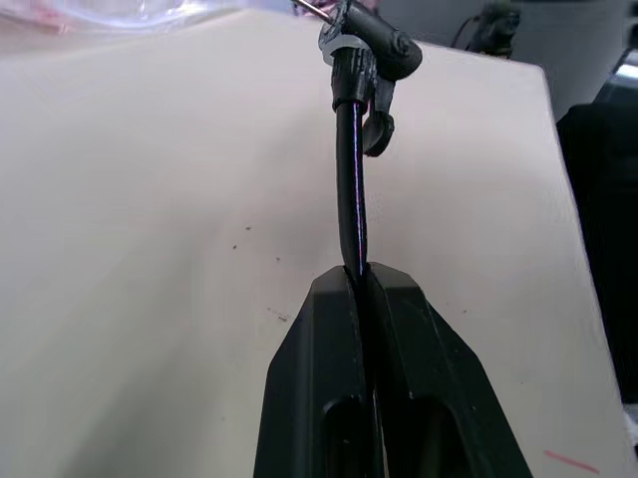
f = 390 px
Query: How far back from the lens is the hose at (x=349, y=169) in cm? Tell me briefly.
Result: Somewhere near 10.2 centimeters.
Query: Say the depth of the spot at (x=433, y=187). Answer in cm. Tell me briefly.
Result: 26.6 centimeters or so.
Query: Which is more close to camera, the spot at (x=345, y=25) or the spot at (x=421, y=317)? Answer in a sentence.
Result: The spot at (x=421, y=317) is nearer the lens.
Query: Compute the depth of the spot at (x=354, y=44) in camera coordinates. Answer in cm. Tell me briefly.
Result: Around 10.7 centimeters.
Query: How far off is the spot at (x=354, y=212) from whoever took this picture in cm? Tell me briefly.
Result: 9.8 centimeters from the camera.
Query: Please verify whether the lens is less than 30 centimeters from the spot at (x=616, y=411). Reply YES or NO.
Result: YES
